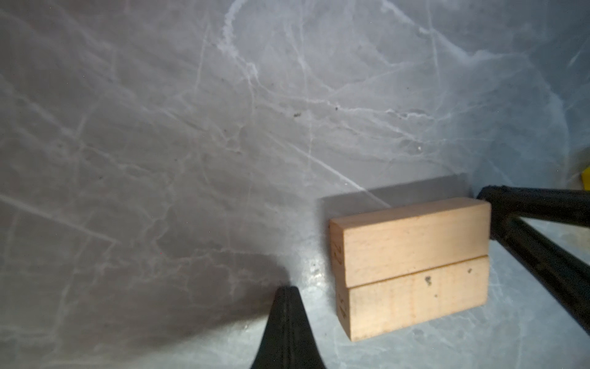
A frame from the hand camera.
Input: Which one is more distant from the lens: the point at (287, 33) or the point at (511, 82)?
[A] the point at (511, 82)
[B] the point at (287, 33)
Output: [A] the point at (511, 82)
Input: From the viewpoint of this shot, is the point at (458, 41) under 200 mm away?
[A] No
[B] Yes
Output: [B] Yes
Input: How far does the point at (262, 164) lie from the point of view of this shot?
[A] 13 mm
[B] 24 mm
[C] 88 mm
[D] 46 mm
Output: [C] 88 mm
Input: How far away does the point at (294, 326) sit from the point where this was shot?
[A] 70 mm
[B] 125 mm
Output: [A] 70 mm
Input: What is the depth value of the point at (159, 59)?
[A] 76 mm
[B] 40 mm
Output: [A] 76 mm
